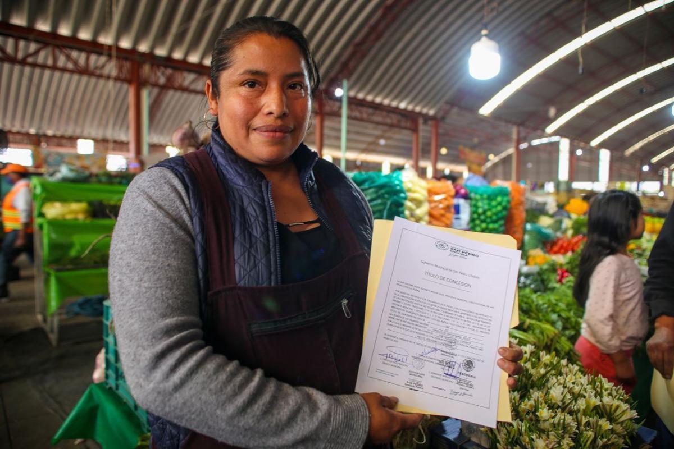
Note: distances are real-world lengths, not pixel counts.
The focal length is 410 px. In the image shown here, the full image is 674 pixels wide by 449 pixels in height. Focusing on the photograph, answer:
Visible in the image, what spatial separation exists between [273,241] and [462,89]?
15368mm

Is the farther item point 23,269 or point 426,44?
point 426,44

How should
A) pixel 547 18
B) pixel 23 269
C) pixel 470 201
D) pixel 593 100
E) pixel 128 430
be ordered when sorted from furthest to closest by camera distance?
1. pixel 23 269
2. pixel 470 201
3. pixel 547 18
4. pixel 128 430
5. pixel 593 100

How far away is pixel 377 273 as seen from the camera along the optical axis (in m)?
0.95

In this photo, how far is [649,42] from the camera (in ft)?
4.58

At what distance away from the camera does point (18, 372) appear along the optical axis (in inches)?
143

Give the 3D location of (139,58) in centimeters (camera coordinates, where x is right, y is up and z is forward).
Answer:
(-455, 384, 943)

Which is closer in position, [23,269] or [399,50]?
[23,269]

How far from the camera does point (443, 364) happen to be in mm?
929

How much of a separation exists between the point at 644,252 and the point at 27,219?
22.5 feet

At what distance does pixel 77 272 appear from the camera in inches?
160

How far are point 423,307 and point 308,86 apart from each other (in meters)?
0.61

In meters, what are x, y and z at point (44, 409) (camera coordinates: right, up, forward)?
(-2.19, -1.39, 3.06)

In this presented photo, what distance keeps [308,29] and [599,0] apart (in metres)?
9.01

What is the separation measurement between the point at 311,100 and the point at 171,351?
0.70m

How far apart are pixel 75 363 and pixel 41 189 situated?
180cm

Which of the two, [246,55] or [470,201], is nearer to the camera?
[246,55]

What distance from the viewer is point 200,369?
739mm

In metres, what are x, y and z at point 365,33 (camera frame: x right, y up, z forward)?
(0.76, 5.13, 10.98)

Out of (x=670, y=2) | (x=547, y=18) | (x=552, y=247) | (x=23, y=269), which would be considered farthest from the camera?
(x=23, y=269)

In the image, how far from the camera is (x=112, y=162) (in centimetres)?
863

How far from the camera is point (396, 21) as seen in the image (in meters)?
10.8

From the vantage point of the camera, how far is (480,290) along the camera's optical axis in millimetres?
934
